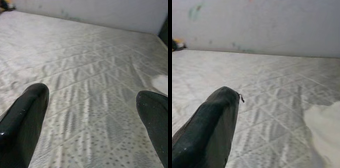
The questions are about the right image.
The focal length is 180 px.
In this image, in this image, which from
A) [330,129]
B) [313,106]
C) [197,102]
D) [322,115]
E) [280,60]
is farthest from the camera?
[280,60]

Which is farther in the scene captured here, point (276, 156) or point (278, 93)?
point (278, 93)

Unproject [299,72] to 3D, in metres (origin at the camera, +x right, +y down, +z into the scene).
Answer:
(0.261, -0.068, 1.045)

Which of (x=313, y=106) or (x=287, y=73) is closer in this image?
(x=313, y=106)

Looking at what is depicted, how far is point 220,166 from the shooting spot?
0.251 feet

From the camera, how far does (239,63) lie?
3.919ft

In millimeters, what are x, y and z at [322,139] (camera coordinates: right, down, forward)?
(167, 141, 432)

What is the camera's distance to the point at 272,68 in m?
1.113

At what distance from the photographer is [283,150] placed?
0.548 meters

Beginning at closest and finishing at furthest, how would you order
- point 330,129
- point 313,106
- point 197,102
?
1. point 330,129
2. point 313,106
3. point 197,102

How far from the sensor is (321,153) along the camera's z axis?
0.402 m

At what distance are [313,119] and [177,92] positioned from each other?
662 mm

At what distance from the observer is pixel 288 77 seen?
3.253 feet

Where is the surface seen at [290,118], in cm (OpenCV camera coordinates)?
(13.5, 13.3, 68.4)

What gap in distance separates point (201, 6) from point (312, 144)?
1.263m

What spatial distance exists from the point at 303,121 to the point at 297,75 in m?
0.408

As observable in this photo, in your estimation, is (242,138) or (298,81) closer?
(242,138)

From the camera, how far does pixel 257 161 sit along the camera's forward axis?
1.696 feet

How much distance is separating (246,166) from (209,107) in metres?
0.485

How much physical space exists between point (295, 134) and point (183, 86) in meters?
0.623

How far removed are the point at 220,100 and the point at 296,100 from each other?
0.737 meters

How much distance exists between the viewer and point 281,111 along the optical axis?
72.1 centimetres

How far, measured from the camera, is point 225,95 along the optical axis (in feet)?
0.288
